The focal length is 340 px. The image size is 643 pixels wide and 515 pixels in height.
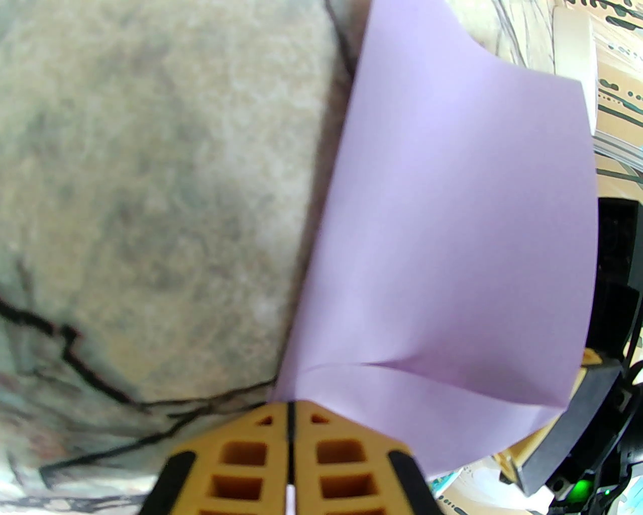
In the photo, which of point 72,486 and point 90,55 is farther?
point 72,486

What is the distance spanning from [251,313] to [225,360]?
1.3cm

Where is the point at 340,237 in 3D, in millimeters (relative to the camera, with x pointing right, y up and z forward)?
(11, 2, 75)

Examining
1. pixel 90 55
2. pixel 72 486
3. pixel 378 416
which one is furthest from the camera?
pixel 378 416

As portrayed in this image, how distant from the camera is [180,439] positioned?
72mm

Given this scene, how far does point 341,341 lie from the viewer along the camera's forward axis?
85 mm

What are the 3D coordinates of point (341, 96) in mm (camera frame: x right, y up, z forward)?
(10, 31, 62)

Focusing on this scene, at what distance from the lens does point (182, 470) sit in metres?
0.053

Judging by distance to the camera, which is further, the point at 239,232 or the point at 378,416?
the point at 378,416

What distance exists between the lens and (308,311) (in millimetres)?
78

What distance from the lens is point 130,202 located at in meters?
0.047

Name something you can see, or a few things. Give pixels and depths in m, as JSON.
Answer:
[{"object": "paper plane", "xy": [453, 226], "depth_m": 0.081}]

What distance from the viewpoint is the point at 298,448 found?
0.208ft

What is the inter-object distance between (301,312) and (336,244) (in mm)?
18

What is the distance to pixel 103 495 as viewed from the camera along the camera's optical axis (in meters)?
0.063

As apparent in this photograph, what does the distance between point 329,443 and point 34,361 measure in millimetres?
66

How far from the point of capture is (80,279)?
0.150 feet
